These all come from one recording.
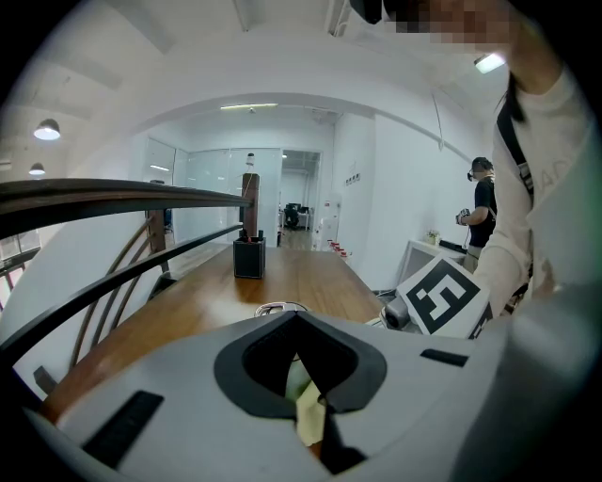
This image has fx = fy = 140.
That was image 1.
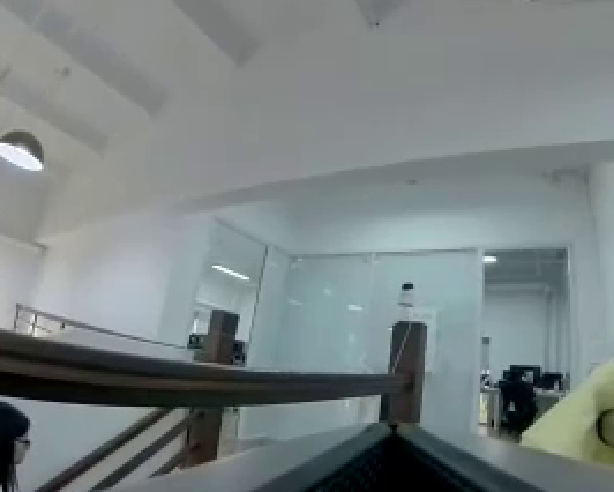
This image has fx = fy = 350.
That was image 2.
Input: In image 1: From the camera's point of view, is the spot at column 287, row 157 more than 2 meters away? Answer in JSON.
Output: {"answer": true}
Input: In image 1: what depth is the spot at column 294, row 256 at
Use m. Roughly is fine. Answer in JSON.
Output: {"answer_m": 0.7}
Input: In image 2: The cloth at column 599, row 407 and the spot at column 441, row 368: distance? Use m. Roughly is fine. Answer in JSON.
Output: {"answer_m": 3.7}
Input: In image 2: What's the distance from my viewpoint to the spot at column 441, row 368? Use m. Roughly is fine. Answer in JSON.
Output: {"answer_m": 3.4}
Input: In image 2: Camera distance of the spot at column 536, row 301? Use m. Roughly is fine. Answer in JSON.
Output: {"answer_m": 4.0}
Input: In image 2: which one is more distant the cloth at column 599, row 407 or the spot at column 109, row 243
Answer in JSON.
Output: {"answer": "spot at column 109, row 243"}
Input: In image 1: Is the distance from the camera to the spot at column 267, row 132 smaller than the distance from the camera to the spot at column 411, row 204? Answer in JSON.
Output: {"answer": false}
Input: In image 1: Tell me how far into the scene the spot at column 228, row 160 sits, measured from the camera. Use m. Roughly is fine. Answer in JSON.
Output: {"answer_m": 3.1}
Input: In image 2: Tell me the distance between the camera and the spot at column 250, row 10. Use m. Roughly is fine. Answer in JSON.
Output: {"answer_m": 3.0}
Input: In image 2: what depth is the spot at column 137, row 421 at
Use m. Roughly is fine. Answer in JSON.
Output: {"answer_m": 2.1}
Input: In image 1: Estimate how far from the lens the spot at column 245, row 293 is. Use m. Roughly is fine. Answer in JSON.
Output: {"answer_m": 0.4}
